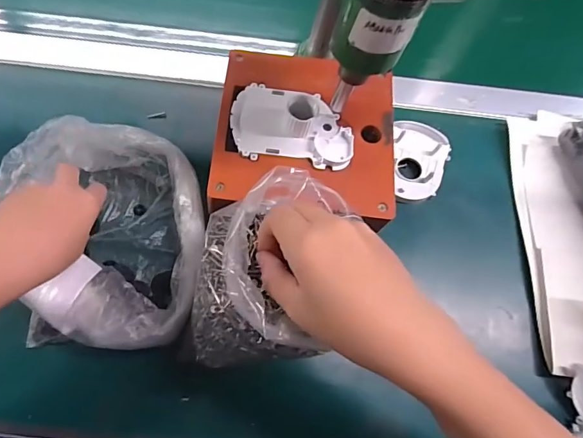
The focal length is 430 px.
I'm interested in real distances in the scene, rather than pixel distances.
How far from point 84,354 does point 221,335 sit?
0.450ft

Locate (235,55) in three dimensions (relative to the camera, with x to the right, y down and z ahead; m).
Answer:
(-0.053, -0.151, 0.385)

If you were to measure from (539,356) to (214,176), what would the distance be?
0.320m

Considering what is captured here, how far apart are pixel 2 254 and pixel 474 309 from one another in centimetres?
38.4

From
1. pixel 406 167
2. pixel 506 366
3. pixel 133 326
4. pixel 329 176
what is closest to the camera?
pixel 133 326

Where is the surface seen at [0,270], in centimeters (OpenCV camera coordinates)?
(-18.9, 3.3, 25.5)

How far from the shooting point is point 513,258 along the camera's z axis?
1.427ft

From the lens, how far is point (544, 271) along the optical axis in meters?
0.423

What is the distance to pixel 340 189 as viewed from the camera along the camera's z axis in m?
0.354

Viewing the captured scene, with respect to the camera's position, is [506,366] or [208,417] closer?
[208,417]

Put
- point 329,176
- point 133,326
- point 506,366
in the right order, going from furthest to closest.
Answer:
point 506,366
point 329,176
point 133,326

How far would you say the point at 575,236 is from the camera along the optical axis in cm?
44.7

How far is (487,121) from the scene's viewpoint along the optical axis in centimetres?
47.8

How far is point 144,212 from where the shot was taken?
39.0 centimetres

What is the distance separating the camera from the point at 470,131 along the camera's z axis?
1.545 feet

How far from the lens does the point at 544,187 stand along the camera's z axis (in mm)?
460

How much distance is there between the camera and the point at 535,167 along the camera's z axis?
1.532ft

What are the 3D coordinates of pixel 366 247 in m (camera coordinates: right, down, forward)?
(0.039, 0.015, 0.242)

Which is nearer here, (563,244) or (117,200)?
(117,200)

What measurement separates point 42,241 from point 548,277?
0.425 m

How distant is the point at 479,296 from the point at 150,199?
12.40 inches

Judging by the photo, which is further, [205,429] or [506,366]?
[506,366]

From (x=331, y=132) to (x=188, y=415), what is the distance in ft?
0.853
